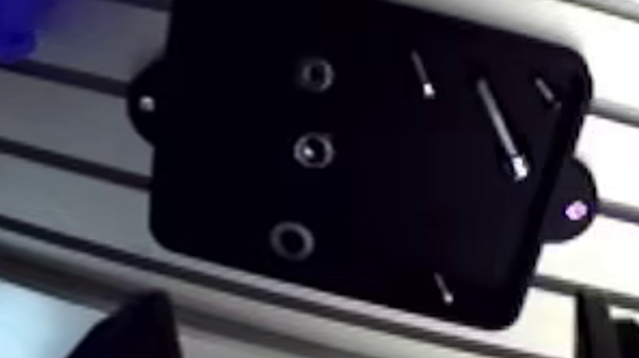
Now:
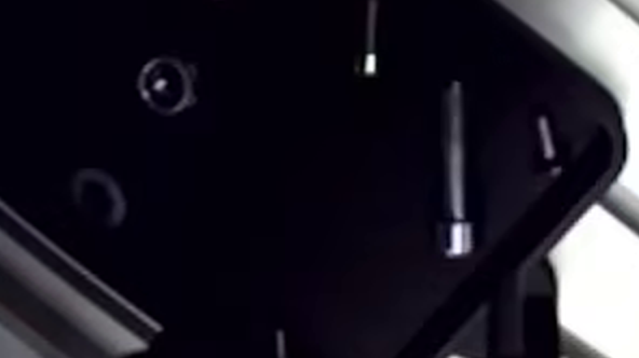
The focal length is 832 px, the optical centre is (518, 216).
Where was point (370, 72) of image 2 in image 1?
[430, 94]
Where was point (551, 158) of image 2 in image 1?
[552, 99]
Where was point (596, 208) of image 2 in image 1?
[589, 117]
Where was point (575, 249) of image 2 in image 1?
[589, 146]
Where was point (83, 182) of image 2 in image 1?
[278, 233]
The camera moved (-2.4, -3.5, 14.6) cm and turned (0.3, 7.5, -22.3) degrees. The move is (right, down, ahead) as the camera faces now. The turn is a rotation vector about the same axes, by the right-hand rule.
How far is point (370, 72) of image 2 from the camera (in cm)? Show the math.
Same point in image 1: (430, 94)
Lens distortion: small
Without the rotation = (430, 94) rotated by (-0.3, -7.5, 22.3) degrees = (374, 50)
Shift in y = 50 - 72 = -22 px
Pixels from centre = 50 - 216 = -166 px
Depth = (focal length * move down - pixels from centre * move ahead) / shift = (832 * (-3.5) - (-166) * 14.6) / (-22) = (-2912 - (-2423.6)) / (-22) = -488.4 / (-22) = 22.2 cm
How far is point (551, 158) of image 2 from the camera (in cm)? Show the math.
Same point in image 1: (552, 99)
Lens distortion: small
Without the rotation = (552, 99) rotated by (-0.3, -7.5, 22.3) degrees = (487, 104)
Shift in x = 487 - 551 = -64 px
Pixels from centre = 487 - 518 = -31 px
Depth = (focal length * move right - pixels from centre * move ahead) / shift = (832 * (-2.4) - (-31) * 14.6) / (-64) = (-1996.8 - (-452.6)) / (-64) = -1544.2 / (-64) = 24.1 cm
